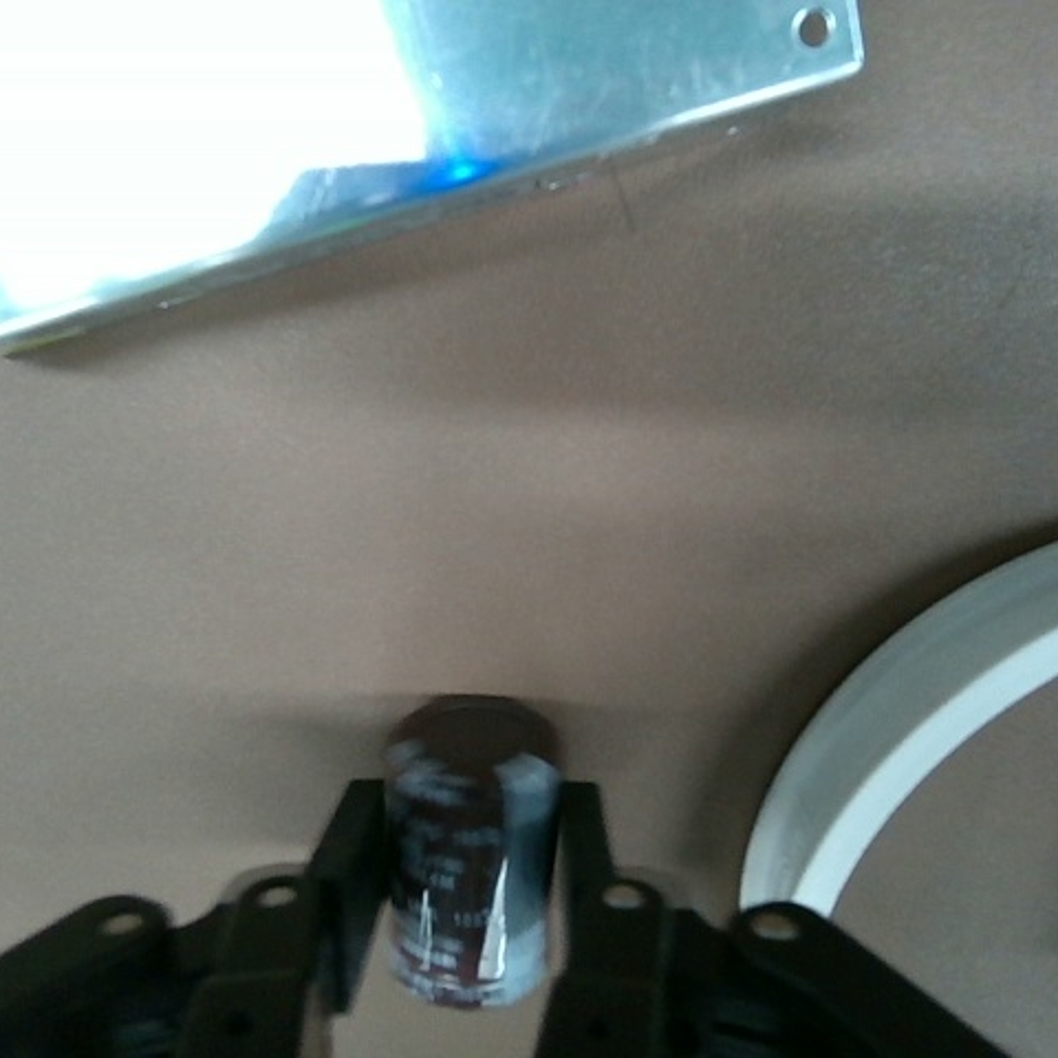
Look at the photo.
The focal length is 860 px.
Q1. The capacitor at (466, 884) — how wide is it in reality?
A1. approx. 2.7 centimeters

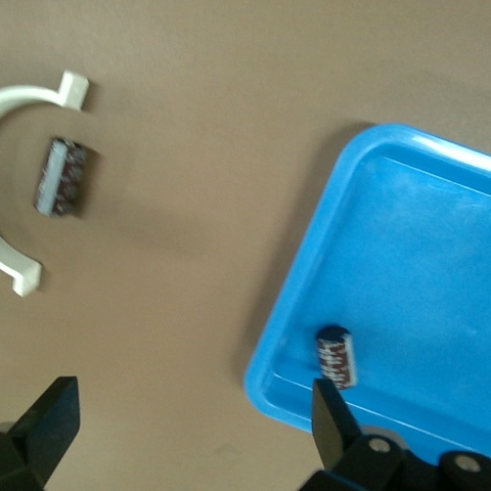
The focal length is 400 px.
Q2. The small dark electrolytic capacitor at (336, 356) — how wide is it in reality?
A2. approx. 2.7 centimeters

